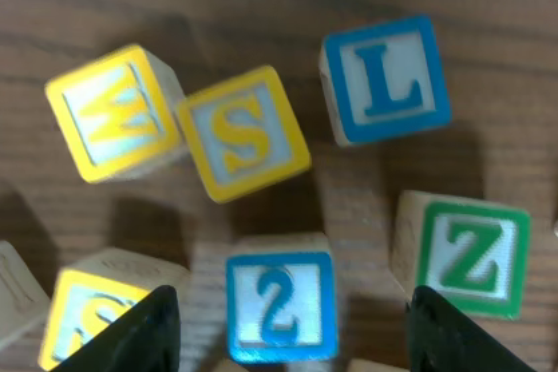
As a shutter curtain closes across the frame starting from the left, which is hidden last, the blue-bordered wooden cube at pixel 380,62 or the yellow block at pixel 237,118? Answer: the blue-bordered wooden cube
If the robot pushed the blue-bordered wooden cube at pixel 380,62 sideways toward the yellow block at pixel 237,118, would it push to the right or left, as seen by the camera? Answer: left
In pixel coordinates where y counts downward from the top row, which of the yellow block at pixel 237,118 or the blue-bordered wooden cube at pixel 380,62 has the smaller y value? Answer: the blue-bordered wooden cube
